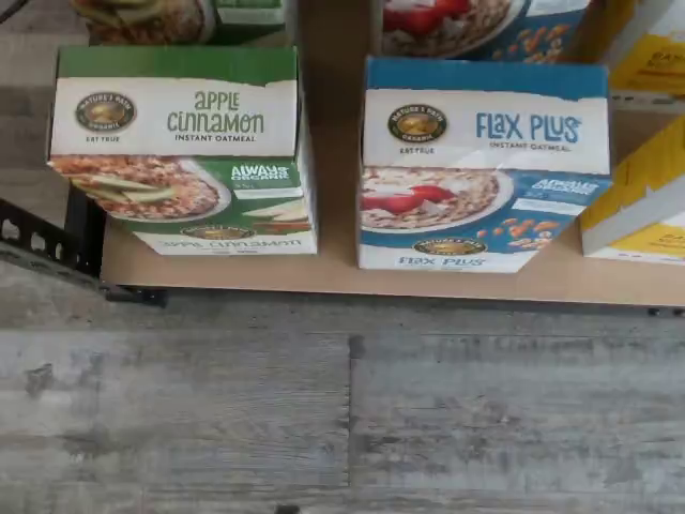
(1) I'm trying to figure out if the green-fronted carton at x=182, y=150 or the bottom shelf at x=331, y=273 is closer to the camera. Which?
Solution: the green-fronted carton
(2) Relative to the camera, is pixel x=370, y=490 nearer than the yellow-fronted carton at x=642, y=182?
Solution: no
(3) What's the depth of pixel x=88, y=416 in this frame? [inches]
Solution: 22.8 in
(4) Which object, pixel x=375, y=35 or pixel x=373, y=278, has more distance to the camera?
Solution: pixel x=373, y=278
(5) Quick one: depth of pixel x=291, y=379? [inches]
Solution: 22.9 in
